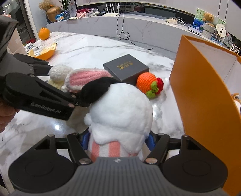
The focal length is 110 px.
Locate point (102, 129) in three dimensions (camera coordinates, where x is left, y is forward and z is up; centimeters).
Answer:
(1.4, 9.4, -2.4)

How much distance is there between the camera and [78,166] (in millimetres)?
52

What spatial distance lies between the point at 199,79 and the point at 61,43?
1.657 feet

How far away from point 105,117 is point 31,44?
2.361ft

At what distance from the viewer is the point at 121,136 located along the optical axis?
0.09m

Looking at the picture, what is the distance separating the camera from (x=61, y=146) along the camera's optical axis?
78 millimetres

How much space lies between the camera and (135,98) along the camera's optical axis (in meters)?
0.10

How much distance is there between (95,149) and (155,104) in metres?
0.14

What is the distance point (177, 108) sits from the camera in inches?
7.18

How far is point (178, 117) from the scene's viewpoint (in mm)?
171

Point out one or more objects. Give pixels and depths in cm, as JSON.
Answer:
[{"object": "counter", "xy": [93, 49], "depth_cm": 32.0}, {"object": "tall open orange box", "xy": [201, 84], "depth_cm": 11.0}, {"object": "black ear", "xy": [95, 90], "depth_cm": 9.5}, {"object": "white plush toy", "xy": [120, 111], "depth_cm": 9.2}]

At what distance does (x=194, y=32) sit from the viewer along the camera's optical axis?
30.60 inches

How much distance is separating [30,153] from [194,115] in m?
0.18

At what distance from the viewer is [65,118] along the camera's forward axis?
0.12 m

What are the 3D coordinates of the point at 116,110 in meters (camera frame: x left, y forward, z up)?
(0.002, 0.093, -0.008)

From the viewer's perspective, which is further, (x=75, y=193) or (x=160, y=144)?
(x=160, y=144)

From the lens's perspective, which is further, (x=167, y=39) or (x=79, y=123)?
(x=167, y=39)

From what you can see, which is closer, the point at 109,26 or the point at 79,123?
the point at 79,123
